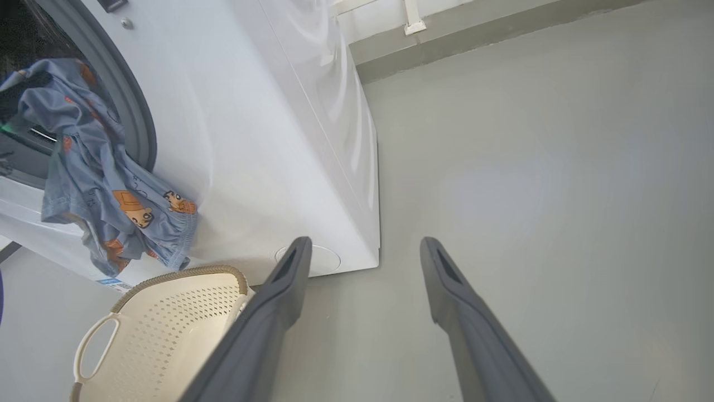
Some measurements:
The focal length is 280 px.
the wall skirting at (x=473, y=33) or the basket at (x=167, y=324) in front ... The basket.
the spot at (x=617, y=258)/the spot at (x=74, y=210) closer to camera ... The spot at (x=74, y=210).
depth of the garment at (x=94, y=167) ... 30.2 cm.
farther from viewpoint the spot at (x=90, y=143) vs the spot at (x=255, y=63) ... The spot at (x=90, y=143).
